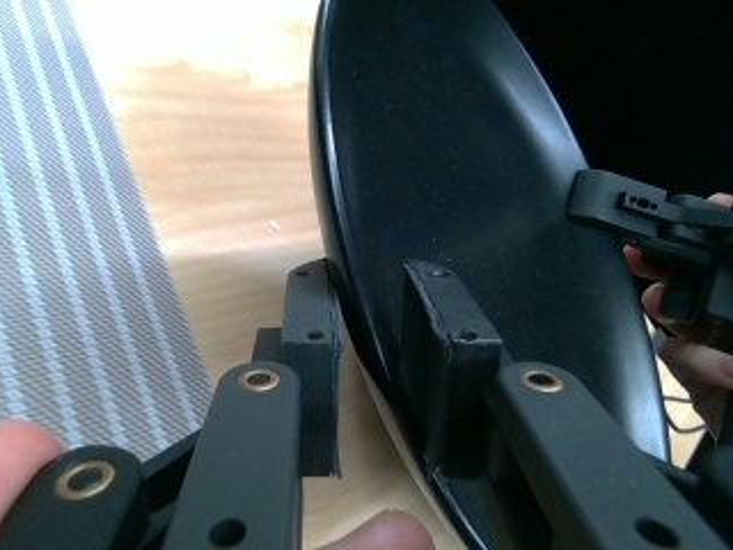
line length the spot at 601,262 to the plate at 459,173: 3.6 in
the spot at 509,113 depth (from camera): 9.2 in
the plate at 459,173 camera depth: 7.9 in
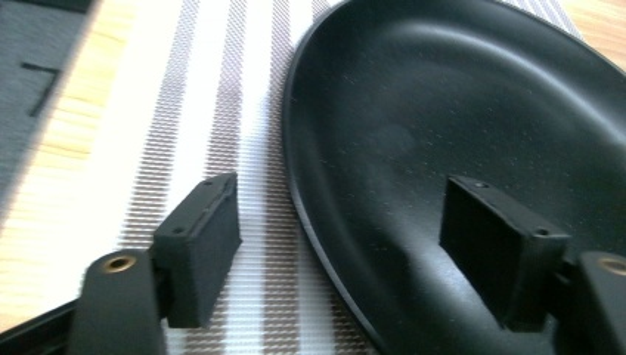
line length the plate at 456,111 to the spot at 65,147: 6.8 in
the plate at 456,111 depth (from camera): 6.5 in
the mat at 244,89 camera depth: 5.6 in
